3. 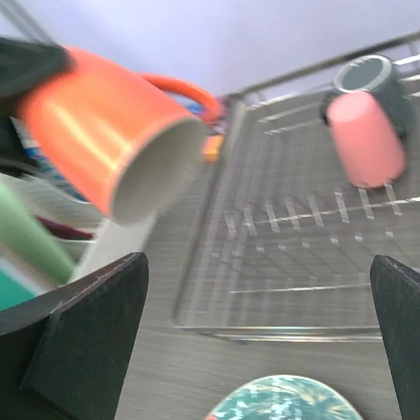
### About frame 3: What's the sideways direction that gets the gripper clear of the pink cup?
Left

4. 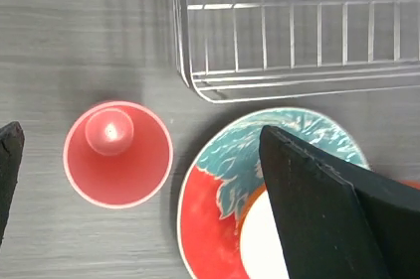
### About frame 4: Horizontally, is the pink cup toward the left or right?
Left

